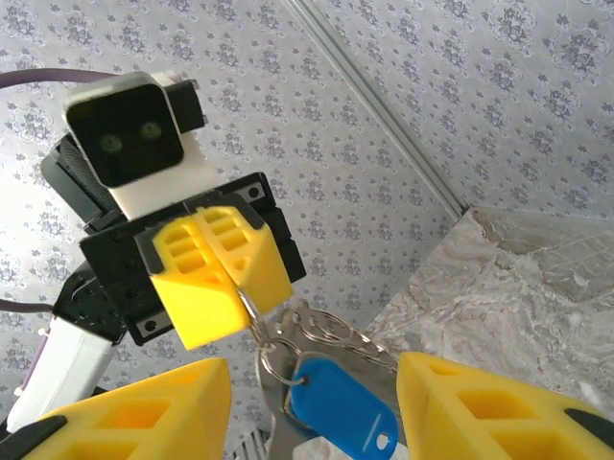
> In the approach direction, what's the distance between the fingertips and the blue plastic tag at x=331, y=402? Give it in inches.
Approx. 0.9 in.
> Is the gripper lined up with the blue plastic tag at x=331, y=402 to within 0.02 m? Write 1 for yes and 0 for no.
0
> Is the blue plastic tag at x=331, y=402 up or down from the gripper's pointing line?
Down.
